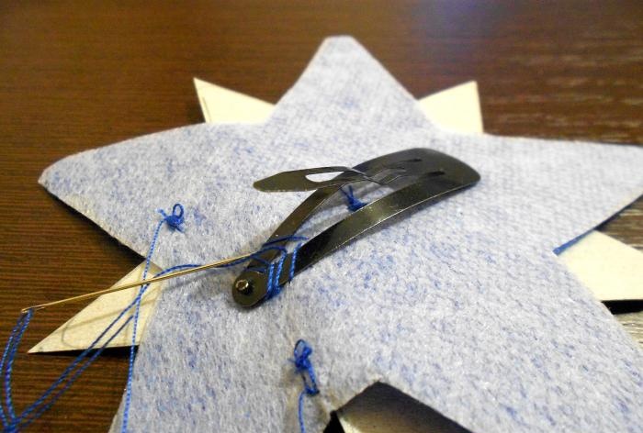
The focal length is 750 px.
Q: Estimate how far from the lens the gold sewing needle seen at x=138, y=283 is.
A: approx. 10.9 centimeters
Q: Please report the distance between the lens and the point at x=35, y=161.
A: approx. 14.8 centimeters
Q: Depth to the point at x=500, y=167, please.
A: approx. 13.8 centimeters
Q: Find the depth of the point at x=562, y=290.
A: approx. 11.3 centimeters
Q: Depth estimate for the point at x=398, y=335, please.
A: approx. 10.2 centimeters
